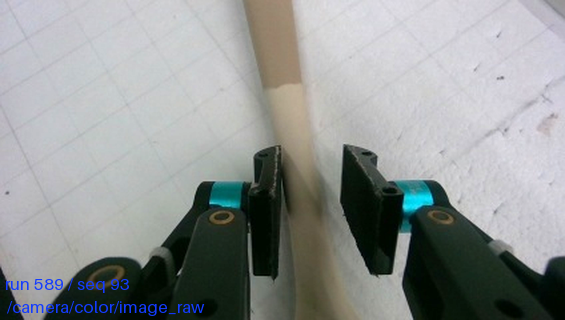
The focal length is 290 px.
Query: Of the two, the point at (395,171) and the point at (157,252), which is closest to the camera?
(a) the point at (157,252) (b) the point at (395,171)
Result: a
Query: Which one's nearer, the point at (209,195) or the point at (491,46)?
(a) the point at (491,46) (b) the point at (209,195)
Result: b
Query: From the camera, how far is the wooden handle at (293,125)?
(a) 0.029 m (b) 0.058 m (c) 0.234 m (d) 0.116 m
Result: d
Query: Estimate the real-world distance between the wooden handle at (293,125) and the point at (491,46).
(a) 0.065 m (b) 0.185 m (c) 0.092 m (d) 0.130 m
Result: c
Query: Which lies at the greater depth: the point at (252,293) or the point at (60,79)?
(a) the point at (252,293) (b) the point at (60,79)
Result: b
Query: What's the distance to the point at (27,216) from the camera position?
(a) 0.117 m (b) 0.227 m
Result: a
